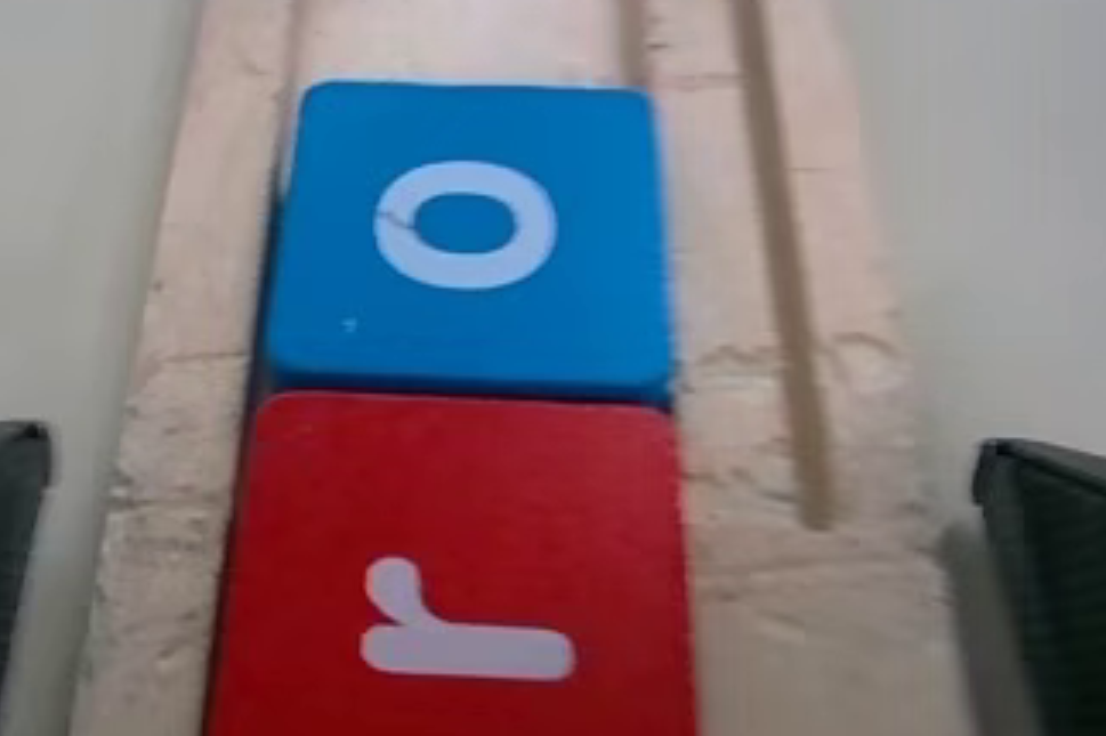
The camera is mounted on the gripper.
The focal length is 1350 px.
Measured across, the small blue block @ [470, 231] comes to 2.9 cm.
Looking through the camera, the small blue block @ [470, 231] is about 10.3 cm away.
